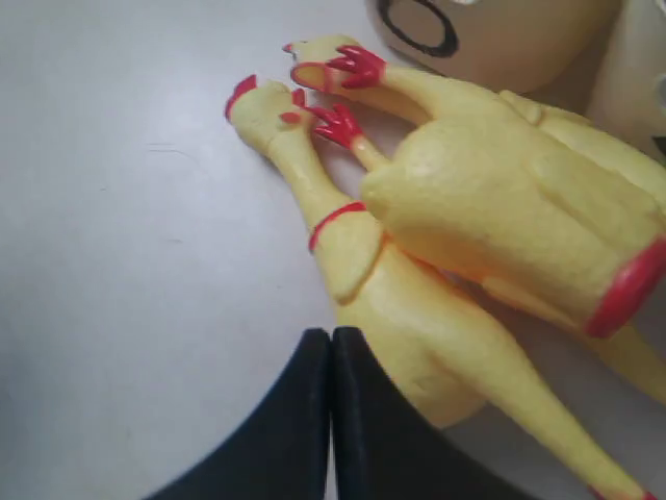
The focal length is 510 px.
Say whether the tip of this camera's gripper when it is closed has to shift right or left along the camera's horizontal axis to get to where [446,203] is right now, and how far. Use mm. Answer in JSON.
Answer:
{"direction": "right", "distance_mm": 48}

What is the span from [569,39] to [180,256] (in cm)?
28.4

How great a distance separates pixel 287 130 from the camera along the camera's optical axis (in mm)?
340

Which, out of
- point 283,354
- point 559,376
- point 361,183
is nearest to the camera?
point 361,183

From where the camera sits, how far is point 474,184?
20.6 cm

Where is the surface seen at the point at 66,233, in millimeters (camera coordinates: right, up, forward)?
(-202, -5, 396)

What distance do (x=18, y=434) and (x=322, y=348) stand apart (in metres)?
0.343

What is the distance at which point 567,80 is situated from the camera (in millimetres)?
347

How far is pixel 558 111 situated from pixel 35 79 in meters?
0.432

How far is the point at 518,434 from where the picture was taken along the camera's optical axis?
0.282m

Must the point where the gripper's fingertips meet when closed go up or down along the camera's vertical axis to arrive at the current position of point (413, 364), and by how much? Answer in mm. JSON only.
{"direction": "down", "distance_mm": 29}

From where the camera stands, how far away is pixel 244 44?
0.422 m

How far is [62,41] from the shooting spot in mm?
470

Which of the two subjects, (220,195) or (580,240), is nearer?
(580,240)

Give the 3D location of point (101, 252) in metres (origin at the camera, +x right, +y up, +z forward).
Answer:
(-0.170, -0.018, 0.383)

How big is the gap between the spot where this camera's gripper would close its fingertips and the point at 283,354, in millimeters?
213

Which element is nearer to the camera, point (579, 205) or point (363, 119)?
point (579, 205)

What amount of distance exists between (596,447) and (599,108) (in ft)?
0.568

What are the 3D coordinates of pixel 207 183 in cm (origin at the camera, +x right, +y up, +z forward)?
(-9.2, 3.3, 38.3)

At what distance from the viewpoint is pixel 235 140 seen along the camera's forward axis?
39.1 centimetres

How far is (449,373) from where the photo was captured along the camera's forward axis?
225 millimetres

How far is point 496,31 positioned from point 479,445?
0.226 meters

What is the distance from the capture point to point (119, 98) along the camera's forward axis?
0.431 meters

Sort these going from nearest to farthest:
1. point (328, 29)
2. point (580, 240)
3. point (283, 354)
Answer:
1. point (580, 240)
2. point (283, 354)
3. point (328, 29)

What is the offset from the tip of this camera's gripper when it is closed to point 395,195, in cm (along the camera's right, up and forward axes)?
(2.9, 4.6, 10.3)

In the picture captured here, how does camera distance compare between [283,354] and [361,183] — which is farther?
[283,354]

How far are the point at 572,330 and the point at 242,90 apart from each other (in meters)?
0.275
